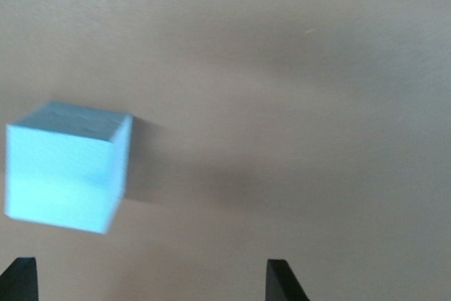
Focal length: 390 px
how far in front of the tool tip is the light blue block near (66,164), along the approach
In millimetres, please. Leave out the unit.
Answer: 61
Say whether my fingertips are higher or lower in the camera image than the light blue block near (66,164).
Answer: lower
